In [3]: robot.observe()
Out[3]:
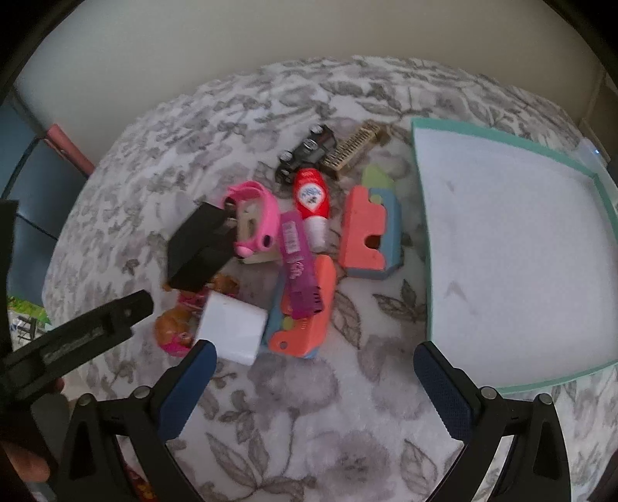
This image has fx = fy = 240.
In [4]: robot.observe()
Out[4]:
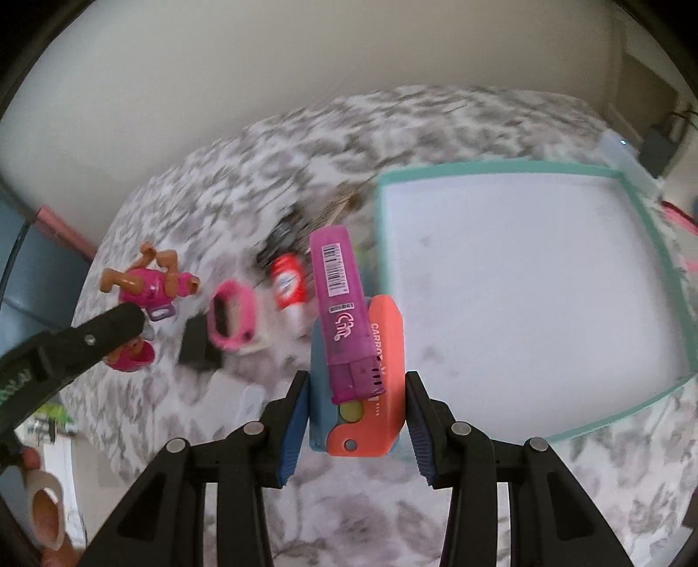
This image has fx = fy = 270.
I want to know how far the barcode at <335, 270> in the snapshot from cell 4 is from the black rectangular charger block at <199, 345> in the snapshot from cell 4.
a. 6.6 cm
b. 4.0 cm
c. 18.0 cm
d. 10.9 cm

c. 18.0 cm

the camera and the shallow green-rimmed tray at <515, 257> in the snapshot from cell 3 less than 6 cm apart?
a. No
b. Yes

a. No

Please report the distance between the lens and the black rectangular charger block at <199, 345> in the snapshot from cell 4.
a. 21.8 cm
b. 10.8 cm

a. 21.8 cm

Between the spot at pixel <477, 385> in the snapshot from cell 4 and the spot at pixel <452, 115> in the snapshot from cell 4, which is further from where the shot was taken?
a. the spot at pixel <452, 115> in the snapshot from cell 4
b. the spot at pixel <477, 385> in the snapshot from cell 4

a. the spot at pixel <452, 115> in the snapshot from cell 4

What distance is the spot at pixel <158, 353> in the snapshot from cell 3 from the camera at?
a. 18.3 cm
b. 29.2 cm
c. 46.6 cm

a. 18.3 cm

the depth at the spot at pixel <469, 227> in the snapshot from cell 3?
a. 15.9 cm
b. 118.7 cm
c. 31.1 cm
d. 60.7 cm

a. 15.9 cm

